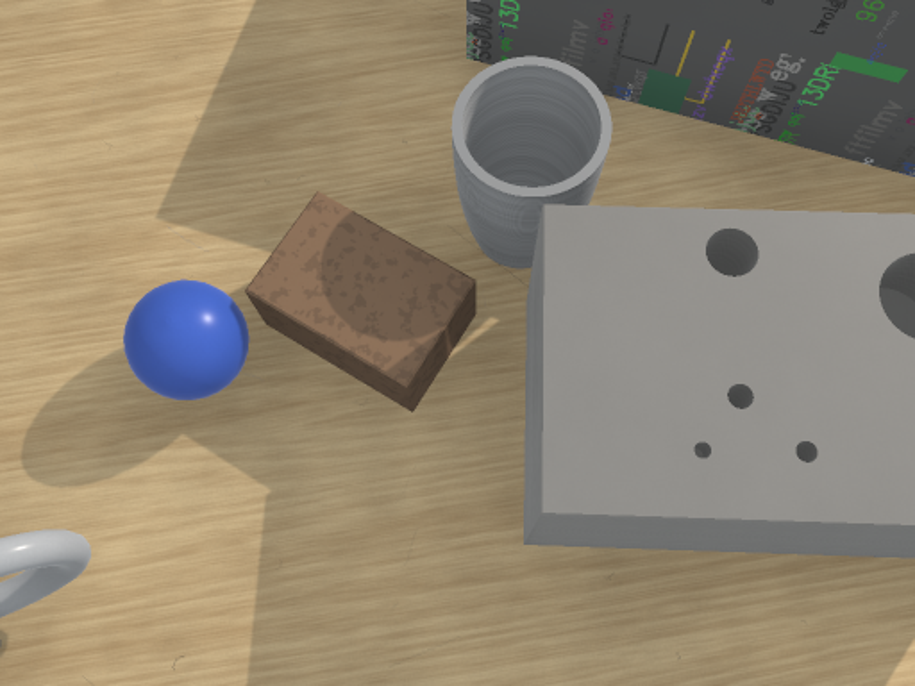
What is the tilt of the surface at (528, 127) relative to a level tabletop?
85°.
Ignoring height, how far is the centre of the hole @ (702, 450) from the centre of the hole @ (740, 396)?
1.8 cm.
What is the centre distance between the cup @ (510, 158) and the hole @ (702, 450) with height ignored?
10.7 cm.
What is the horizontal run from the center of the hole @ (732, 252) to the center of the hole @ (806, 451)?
5.7 cm.
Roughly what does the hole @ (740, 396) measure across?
0.7 cm.
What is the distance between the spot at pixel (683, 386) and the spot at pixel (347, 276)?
11.4 cm.
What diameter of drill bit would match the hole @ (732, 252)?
1.4 cm.
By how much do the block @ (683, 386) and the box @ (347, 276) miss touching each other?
1.8 cm.
